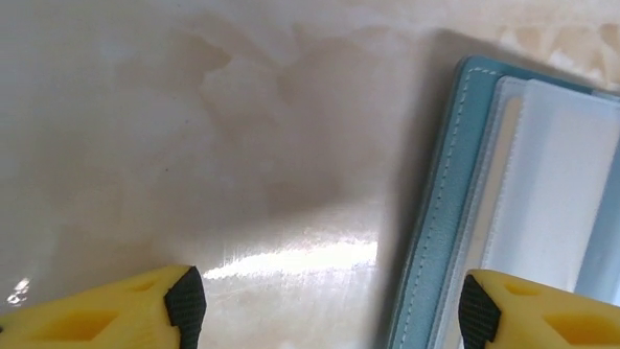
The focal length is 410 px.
gap between jaw tips and the card holder near (545,228) in centimetres? Digits only.
8

How far ahead, along the approach direction, is the pale tan strip near (501,161) from the gripper fingers in centimetres? Digits only.
4

I need to line up with the pale tan strip near (501,161). How far sideways in centimetres? Digits only. Use signs: + is left.
-5

How should the TCP move vertically in its camera image, up or down, to point straight at the pale tan strip near (501,161)?
up

